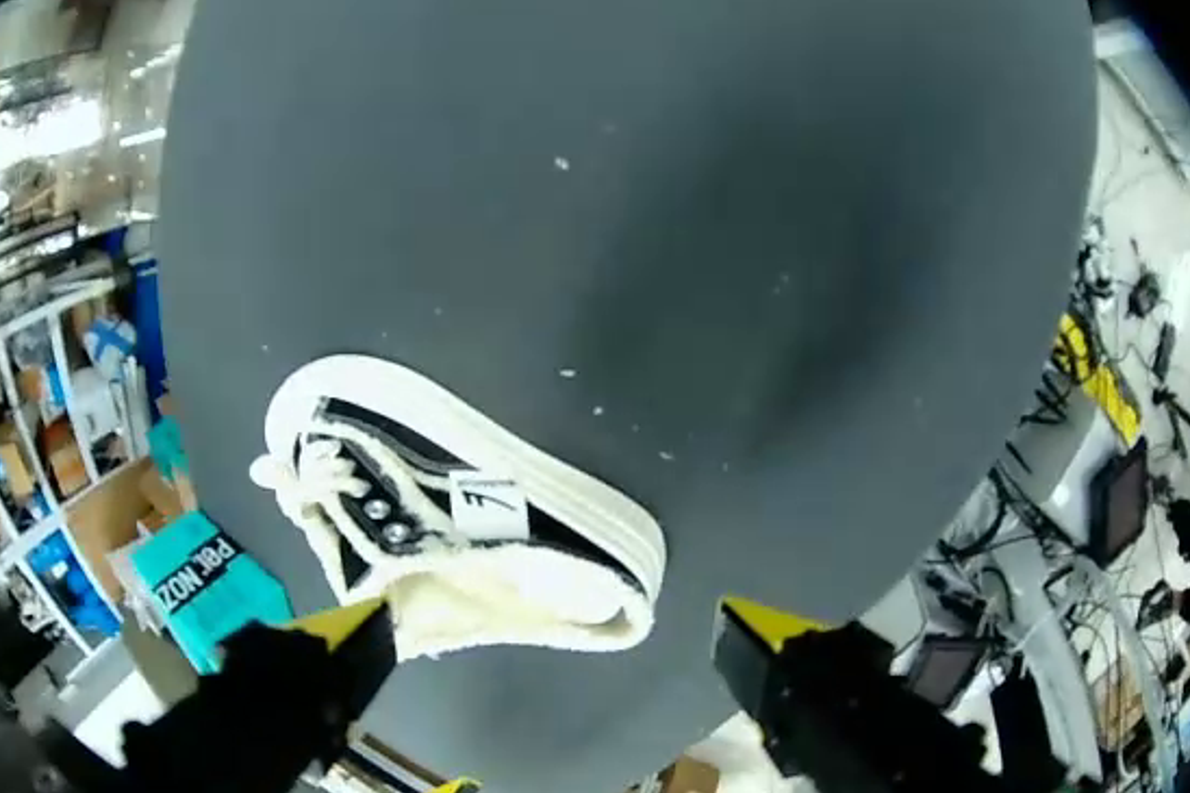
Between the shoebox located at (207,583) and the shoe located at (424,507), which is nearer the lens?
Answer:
The shoe
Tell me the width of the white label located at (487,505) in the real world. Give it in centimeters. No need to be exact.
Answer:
3 cm
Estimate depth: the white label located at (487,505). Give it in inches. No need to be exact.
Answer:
8 in
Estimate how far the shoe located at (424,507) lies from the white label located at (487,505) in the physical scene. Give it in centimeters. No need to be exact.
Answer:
3 cm
